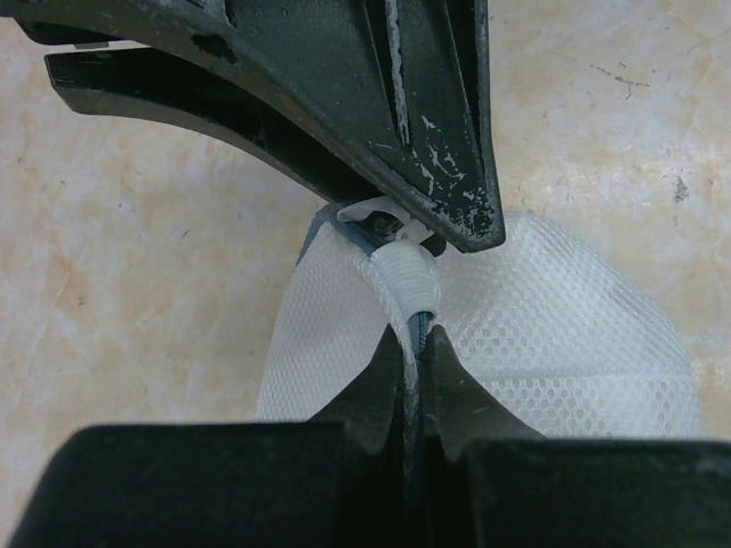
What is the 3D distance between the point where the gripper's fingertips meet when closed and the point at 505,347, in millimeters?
32

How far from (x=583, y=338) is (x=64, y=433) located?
1.039 ft

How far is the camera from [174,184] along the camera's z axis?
12.98 inches

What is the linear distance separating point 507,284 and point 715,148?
0.150 metres

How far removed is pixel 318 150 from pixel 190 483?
0.127 metres

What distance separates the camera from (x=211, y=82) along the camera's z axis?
14.2cm

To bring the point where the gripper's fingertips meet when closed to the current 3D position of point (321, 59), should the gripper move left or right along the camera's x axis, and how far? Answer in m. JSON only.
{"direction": "left", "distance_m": 0.026}

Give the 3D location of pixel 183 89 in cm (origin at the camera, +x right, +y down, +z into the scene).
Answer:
(-5.0, -5.1, 14.1)

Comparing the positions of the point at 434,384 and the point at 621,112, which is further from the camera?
the point at 621,112

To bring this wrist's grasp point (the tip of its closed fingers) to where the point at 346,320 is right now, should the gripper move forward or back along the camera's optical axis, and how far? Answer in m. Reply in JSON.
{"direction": "forward", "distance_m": 0.035}

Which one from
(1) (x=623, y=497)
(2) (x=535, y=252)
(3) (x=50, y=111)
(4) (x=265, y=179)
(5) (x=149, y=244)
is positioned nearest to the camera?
(1) (x=623, y=497)

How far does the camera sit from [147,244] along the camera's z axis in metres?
0.328

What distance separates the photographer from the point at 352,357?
17.9 centimetres

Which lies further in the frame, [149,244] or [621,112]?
[149,244]

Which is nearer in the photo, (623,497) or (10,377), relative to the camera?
(623,497)

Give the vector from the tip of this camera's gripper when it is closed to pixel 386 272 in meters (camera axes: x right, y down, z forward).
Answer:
(-0.010, -0.020, -0.017)

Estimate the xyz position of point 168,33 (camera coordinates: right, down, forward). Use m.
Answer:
(-0.038, -0.046, 0.099)

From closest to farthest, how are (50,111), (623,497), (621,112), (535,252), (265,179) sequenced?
1. (623,497)
2. (535,252)
3. (621,112)
4. (265,179)
5. (50,111)

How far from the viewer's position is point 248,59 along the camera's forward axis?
10.2cm

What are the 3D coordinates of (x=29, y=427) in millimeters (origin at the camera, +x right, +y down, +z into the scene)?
(-212, 97, 334)

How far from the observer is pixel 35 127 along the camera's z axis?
1.249ft

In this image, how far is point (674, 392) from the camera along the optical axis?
0.152m

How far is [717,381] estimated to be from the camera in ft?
0.679

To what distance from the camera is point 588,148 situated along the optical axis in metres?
0.244

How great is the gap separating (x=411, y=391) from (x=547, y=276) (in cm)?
9.0

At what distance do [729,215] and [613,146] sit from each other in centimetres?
6.4

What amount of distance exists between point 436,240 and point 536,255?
40 millimetres
